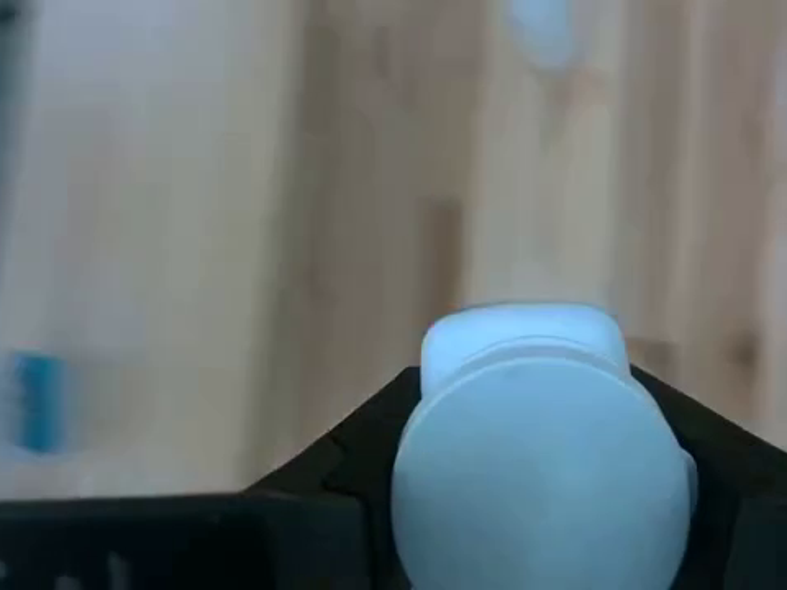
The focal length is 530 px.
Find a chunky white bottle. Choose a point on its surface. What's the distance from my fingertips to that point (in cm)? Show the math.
Where the fingertips would meet: at (514, 393), depth ≈ 11.0 cm
Chunky white bottle: at (546, 476), depth ≈ 6.5 cm
Forward = object depth − fingertip depth = 6.5 − 11.0 = -4.5 cm
Right of the fingertips ≈ 0.0 cm
Down from the fingertips ≈ 0.2 cm
Straight-line distance = √(forward² + right² + down²) = √((-4.5)² + 0.0² + 0.2²) = 4.5 cm
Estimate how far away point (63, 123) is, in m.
0.28
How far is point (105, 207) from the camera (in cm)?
26.1
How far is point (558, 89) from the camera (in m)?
0.34
